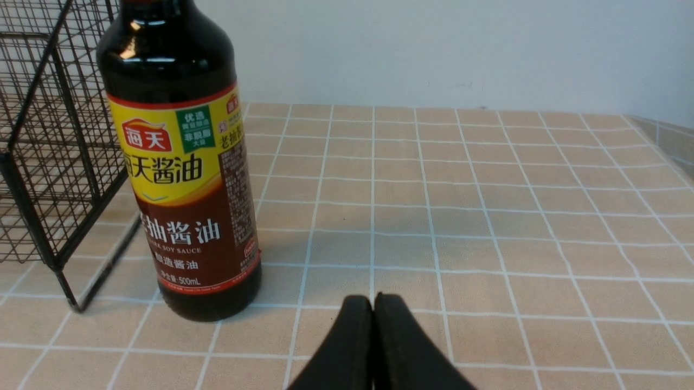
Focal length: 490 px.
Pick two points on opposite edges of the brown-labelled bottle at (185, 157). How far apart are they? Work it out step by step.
Actual size ≈ 6.3 cm
Edges: (126, 166), (245, 149)
Size in pixels = √((245 - 126)² + (166 - 149)²) = 120 px
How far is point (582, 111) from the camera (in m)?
0.63
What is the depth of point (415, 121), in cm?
59.1
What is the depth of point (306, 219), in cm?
43.1
